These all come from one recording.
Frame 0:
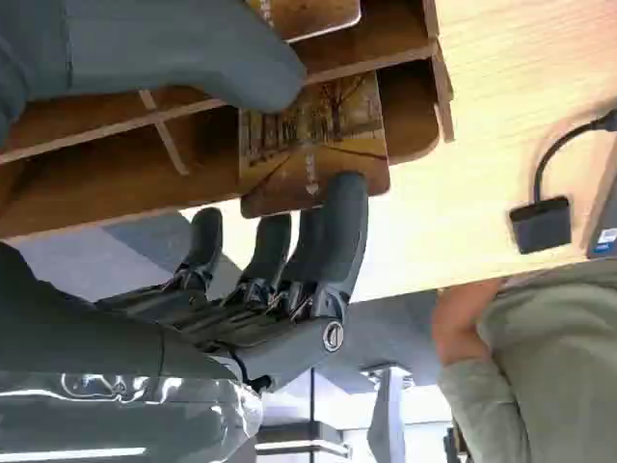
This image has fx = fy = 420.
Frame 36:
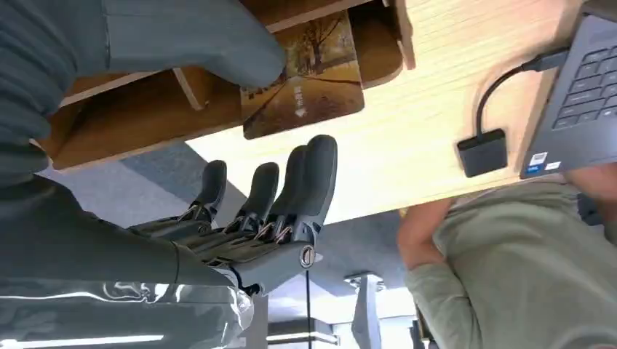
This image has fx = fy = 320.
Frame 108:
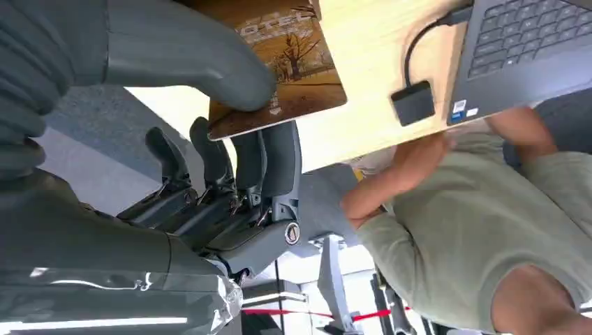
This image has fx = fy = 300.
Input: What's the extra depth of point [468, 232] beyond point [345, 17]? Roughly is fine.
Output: 326 mm
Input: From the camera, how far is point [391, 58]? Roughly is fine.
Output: 361 mm
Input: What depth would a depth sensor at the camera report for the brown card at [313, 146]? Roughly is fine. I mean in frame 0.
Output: 148 mm
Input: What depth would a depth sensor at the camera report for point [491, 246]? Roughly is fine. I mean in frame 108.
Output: 588 mm
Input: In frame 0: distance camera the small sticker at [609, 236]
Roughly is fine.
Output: 398 mm
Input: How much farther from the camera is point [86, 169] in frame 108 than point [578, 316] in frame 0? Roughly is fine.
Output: 879 mm
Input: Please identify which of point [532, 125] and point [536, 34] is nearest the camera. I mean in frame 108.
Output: Point [536, 34]
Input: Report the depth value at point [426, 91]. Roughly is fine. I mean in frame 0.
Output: 156 mm
